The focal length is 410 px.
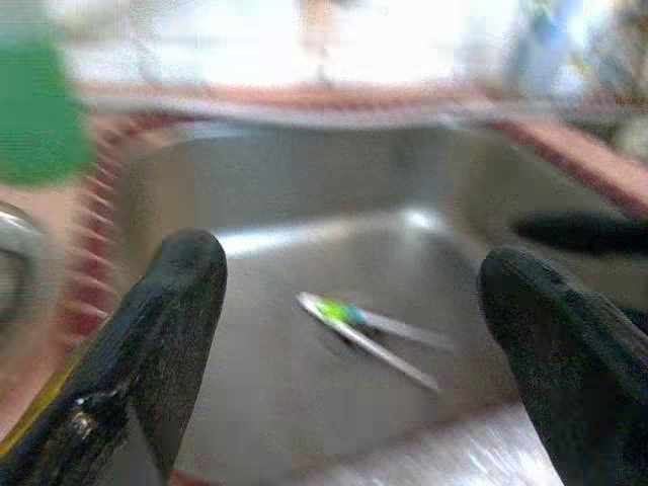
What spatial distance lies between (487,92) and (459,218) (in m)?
0.158

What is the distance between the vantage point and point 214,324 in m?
0.093

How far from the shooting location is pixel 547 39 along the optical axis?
0.430 meters

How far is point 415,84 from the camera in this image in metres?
0.493

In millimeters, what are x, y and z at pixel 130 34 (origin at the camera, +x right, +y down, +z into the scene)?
(-183, -193, 377)

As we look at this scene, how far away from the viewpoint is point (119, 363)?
5.8 cm

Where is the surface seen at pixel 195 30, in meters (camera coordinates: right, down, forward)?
(-0.128, -0.206, 0.397)

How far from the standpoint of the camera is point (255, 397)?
0.338 metres

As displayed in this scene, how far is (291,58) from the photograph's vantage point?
1.468 ft

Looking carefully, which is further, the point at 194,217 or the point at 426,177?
the point at 426,177

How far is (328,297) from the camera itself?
0.433 meters

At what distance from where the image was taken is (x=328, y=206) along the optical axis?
0.484m

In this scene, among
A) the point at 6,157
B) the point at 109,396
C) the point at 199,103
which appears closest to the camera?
the point at 109,396

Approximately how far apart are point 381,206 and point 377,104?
0.130 meters

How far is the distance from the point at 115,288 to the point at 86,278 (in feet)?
0.065

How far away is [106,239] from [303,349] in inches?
8.07

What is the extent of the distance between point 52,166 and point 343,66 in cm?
33.3

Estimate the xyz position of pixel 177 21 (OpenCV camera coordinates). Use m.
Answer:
(-0.142, -0.210, 0.386)

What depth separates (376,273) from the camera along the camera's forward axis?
46.7 centimetres

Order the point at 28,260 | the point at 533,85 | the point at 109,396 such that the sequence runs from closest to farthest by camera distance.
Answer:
the point at 109,396
the point at 28,260
the point at 533,85

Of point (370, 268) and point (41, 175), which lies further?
point (370, 268)

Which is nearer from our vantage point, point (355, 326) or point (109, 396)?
point (109, 396)

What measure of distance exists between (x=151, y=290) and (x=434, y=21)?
1.707 ft
